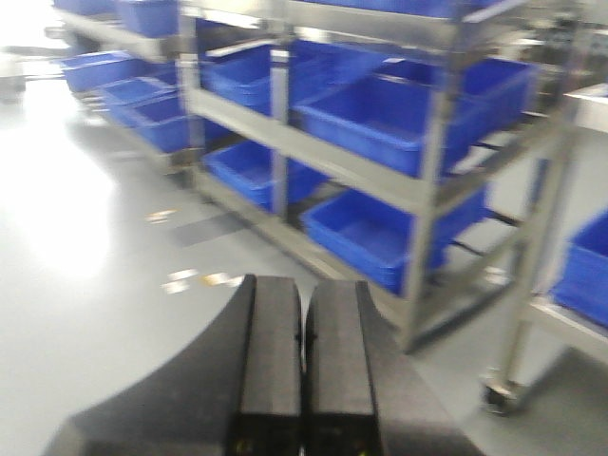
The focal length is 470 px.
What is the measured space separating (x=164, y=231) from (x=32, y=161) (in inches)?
44.37

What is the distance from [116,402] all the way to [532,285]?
124.8cm

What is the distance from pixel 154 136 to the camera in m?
2.62

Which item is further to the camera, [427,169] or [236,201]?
[236,201]

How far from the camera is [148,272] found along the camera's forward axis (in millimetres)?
1804

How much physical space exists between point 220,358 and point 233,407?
0.01 m

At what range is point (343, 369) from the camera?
3.24 inches

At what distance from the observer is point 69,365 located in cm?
138.0

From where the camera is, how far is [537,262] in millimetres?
1141

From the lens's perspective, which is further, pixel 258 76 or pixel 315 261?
pixel 258 76

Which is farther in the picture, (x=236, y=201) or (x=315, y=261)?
(x=236, y=201)

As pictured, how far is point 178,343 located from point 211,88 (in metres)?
1.23

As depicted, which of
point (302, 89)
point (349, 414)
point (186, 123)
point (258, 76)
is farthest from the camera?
point (186, 123)

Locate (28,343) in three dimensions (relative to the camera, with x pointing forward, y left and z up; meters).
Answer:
(1.452, 0.764, -0.395)

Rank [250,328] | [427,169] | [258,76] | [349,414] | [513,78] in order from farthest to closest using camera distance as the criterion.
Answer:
[258,76] → [513,78] → [427,169] → [250,328] → [349,414]

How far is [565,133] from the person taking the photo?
100.7cm

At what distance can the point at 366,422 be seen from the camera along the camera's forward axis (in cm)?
7.1

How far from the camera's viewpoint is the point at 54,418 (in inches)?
48.05

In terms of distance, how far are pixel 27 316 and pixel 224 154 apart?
1150 millimetres

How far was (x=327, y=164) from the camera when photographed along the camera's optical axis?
1.64 m

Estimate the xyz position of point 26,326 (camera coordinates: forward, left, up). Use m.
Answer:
(1.516, 0.804, -0.361)

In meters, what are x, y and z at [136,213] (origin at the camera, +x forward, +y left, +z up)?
(2.217, 0.697, -0.027)

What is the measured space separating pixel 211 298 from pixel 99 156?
155.2cm
